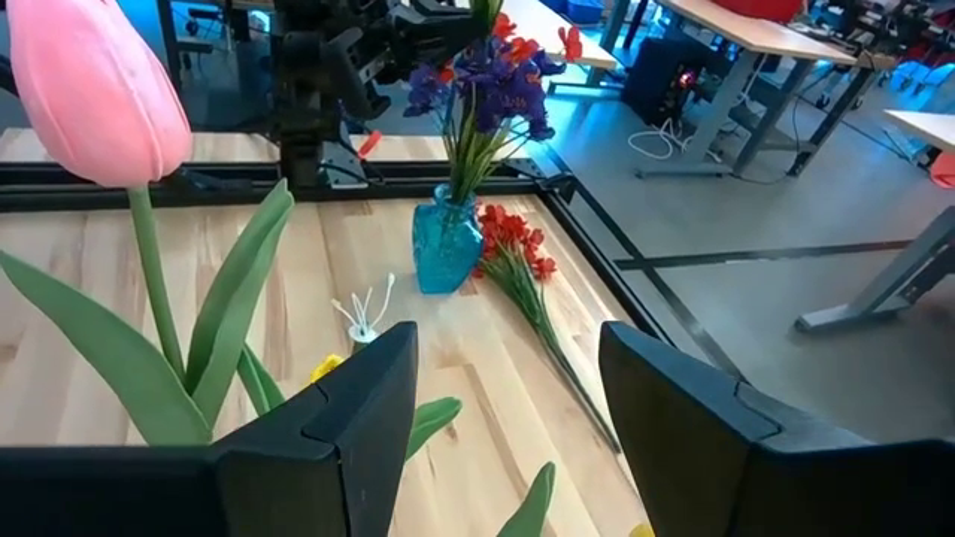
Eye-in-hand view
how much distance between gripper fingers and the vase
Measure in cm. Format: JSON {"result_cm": 41.9}
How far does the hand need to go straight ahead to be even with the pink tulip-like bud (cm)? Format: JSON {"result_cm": 1.2}
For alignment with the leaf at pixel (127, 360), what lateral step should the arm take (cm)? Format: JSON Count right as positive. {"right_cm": -10.5}
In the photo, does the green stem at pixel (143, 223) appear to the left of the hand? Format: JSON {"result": true}
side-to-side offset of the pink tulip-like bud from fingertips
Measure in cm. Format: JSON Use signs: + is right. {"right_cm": -9.0}
